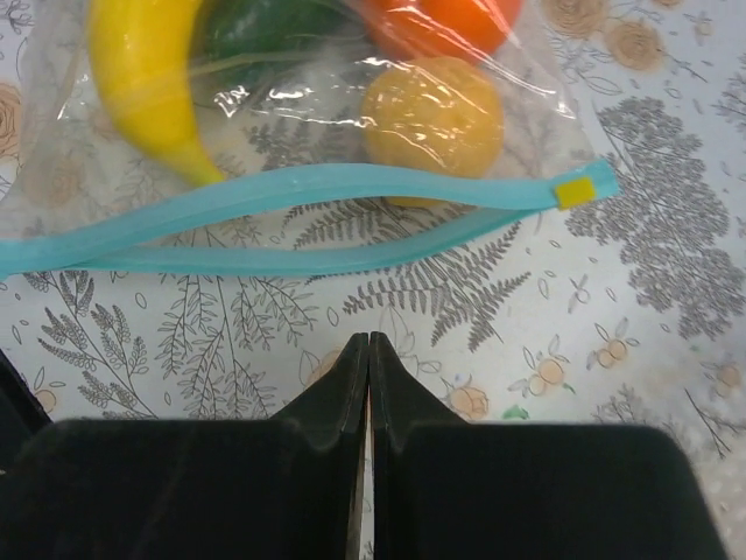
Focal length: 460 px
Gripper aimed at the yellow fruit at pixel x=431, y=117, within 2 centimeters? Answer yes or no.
no
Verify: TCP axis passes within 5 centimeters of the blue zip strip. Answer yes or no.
yes
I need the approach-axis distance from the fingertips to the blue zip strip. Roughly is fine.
Approx. 5 centimeters.
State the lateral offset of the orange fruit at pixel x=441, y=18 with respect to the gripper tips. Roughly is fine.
Roughly 3 centimeters right.
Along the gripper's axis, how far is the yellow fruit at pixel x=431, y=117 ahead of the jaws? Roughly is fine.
9 centimeters more.
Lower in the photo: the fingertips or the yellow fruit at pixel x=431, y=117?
In the photo, the fingertips appear lower than the yellow fruit at pixel x=431, y=117.
